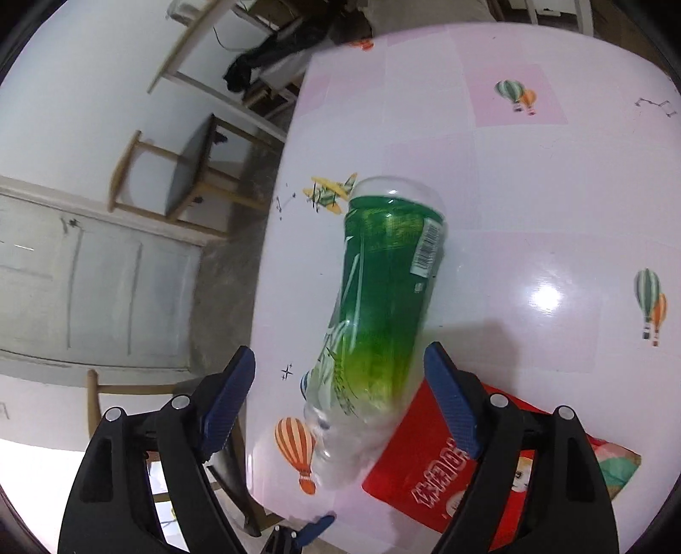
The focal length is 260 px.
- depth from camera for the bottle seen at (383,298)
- Around 5.8 inches
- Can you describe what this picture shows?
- A black two-fingered gripper is held over a pale table decorated with hot-air balloons, where a green-labelled bottle lies near a red packet, with wooden chairs and a pale door in the background.
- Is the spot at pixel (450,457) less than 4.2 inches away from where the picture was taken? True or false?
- False
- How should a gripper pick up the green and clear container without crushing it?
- Grip its sides gently
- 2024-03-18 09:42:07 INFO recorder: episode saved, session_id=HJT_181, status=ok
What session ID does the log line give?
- The session ID is HJT_181.
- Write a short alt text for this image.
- A green and clear plastic bottle and a red packet on a white and pink table, seen past a black gripper.
